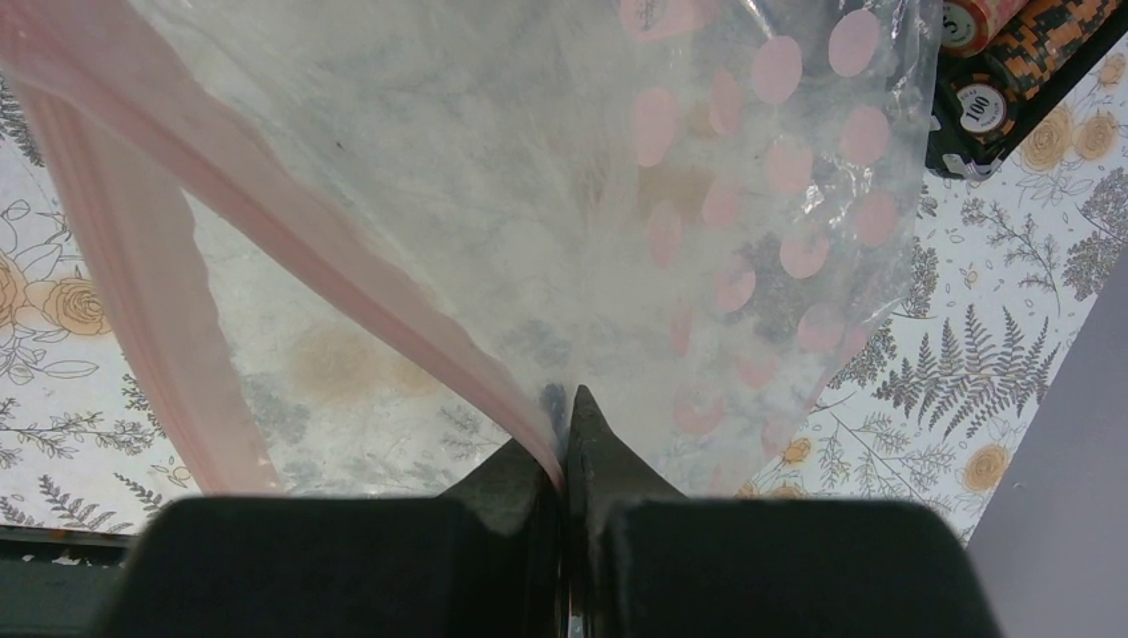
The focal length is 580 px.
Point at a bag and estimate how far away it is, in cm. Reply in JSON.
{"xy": [436, 209], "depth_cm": 27.6}
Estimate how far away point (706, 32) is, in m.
0.28
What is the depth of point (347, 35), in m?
0.24
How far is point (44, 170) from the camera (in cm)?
23.2
